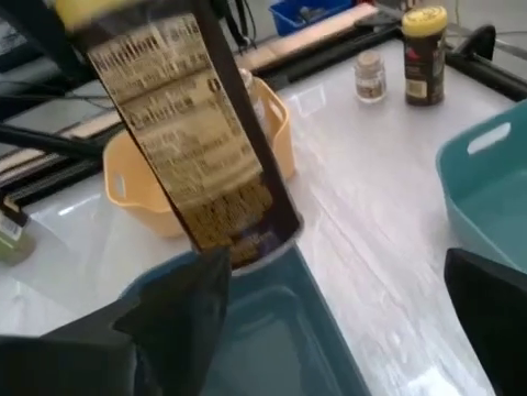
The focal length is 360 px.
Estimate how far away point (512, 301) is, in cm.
7.7
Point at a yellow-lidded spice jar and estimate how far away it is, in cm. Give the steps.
Pixel: (425, 21)
Opposite edges: (404, 56), (444, 56)
Size in pixels = 444 − 404 = 40 px
Actual size ≈ 4.5 cm
Distance = focal length × actual size / size in pixels = 360 × 4.5 / 40 = 40.5 cm
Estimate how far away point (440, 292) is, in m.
0.29
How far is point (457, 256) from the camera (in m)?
0.10
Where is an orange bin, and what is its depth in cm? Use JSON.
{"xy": [134, 193], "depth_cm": 41.8}
